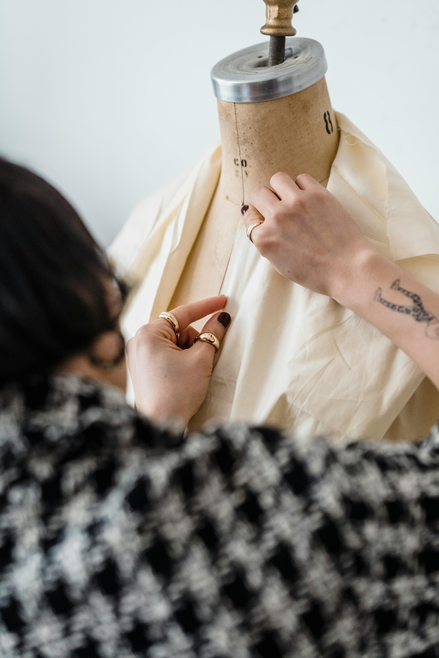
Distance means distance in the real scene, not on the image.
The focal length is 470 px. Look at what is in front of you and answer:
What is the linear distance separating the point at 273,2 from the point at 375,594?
0.66m

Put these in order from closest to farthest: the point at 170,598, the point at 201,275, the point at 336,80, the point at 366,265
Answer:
1. the point at 170,598
2. the point at 366,265
3. the point at 201,275
4. the point at 336,80

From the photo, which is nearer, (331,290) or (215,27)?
(331,290)

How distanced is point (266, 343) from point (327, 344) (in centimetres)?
9

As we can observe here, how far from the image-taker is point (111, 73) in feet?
4.27

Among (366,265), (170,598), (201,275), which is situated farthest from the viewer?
(201,275)

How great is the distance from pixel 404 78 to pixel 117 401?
101cm

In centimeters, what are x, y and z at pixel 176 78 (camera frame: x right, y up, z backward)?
(-12, 67, -127)

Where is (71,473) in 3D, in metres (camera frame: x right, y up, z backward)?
(-0.10, -0.10, -0.33)

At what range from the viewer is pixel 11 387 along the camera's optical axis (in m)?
0.33

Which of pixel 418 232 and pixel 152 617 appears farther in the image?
pixel 418 232

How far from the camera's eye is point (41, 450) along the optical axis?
0.33 meters

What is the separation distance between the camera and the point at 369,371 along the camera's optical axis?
1.96 feet

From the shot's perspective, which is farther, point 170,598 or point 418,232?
point 418,232

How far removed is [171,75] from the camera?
4.16 ft

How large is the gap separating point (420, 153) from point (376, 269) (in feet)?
2.24

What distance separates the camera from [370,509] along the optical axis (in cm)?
35

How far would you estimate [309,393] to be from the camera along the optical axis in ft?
1.98

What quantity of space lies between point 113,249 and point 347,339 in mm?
589

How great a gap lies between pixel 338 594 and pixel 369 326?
35cm

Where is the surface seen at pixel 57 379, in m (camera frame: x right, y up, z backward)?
(-0.12, -0.04, -0.34)

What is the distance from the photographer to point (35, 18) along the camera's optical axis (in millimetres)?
1252

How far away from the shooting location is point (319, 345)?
0.62 meters
